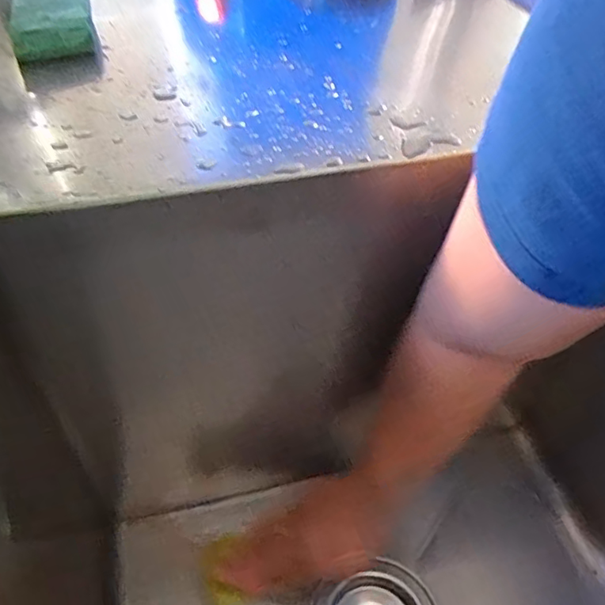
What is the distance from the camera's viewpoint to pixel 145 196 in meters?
0.317

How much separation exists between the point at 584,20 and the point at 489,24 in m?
1.281

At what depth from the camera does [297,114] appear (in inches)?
15.20

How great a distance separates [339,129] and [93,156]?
158 mm

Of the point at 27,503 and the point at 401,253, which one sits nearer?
the point at 401,253

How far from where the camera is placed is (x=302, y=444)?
24.06 inches

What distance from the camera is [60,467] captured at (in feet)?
1.718

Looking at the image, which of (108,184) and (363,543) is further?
(363,543)

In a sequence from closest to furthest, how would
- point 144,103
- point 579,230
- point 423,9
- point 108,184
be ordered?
point 579,230
point 108,184
point 144,103
point 423,9

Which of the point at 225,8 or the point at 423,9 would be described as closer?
the point at 225,8

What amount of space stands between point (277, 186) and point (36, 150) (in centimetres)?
15.3

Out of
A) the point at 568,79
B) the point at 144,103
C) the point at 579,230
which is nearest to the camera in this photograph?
the point at 568,79

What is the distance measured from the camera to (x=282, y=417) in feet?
1.981

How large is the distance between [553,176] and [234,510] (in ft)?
1.595

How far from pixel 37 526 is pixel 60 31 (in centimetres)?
44.1

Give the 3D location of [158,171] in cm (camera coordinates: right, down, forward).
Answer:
(-8.5, -7.8, 33.3)

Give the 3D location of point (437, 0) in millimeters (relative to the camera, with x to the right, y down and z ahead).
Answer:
(271, -607, 1123)

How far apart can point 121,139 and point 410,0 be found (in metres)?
0.915

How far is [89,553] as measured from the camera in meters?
0.573

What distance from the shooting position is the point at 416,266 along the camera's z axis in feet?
1.392

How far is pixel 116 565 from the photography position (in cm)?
59.5

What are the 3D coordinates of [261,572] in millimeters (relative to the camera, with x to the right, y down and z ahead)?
(-37, 243, 514)

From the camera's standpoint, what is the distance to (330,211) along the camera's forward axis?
0.361 metres
